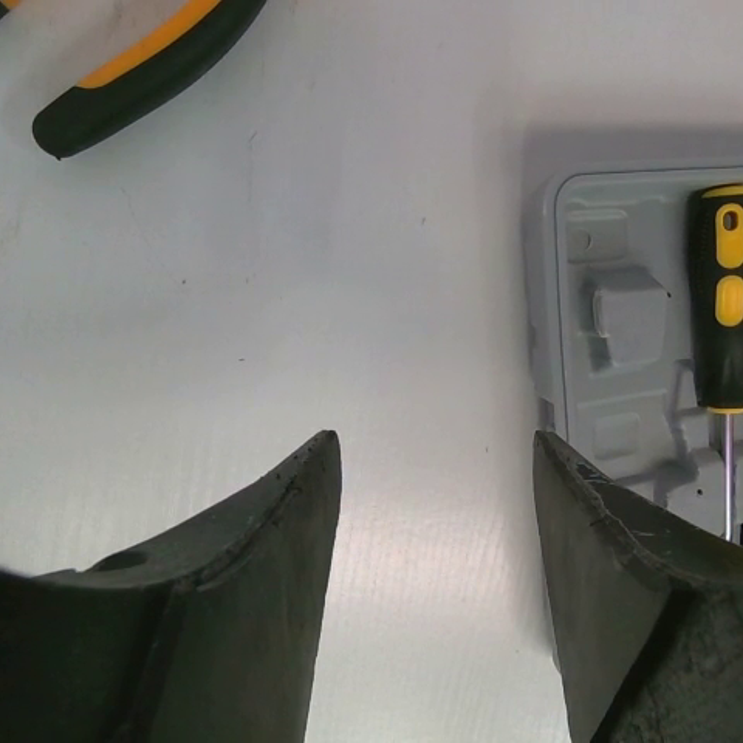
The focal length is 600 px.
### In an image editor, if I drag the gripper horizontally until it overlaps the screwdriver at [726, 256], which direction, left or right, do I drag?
Right.

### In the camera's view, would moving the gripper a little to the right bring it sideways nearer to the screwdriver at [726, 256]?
Yes.

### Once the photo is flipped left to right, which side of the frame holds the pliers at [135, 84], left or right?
Right.

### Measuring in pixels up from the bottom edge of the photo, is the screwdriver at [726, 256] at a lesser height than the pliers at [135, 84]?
Yes.

